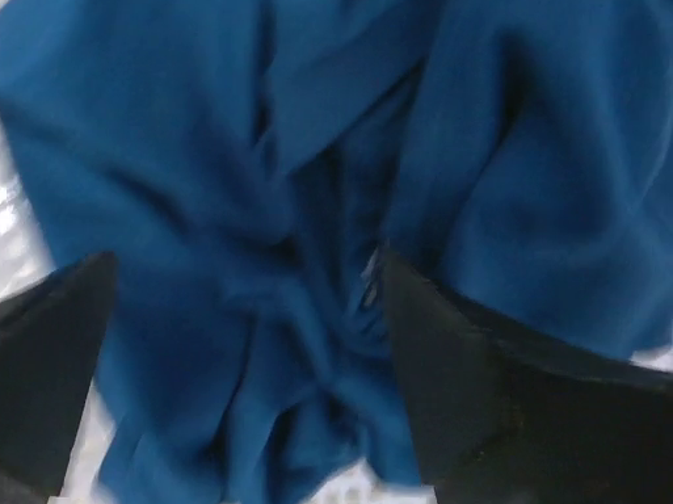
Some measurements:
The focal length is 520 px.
> fingertips to the blue cloth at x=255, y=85, forward component along the gripper's axis only? Roughly is fine.
4 cm
